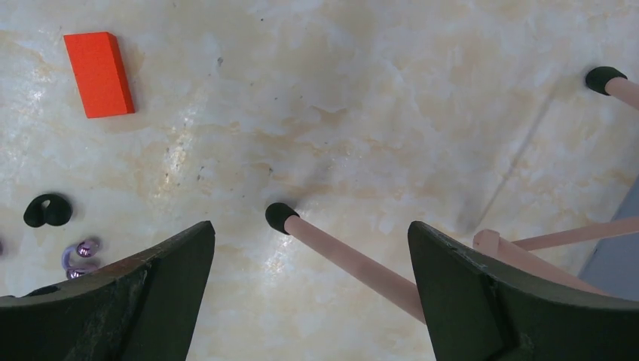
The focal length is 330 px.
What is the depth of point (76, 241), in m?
0.23
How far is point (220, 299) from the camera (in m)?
0.26
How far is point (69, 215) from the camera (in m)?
0.22
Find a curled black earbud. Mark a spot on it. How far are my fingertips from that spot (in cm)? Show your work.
Where the fingertips would meet: pixel (311, 227), depth: about 14.9 cm
Curled black earbud: pixel (50, 210), depth: about 21.9 cm
Forward = object depth - fingertip depth = 21.9 - 14.9 = 7.0 cm
Right of the fingertips: about -18.0 cm
Down from the fingertips: about -0.2 cm
Straight-line distance = sqrt(forward^2 + right^2 + down^2) = sqrt(7.0^2 + (-18.0)^2 + (-0.2)^2) = 19.3 cm
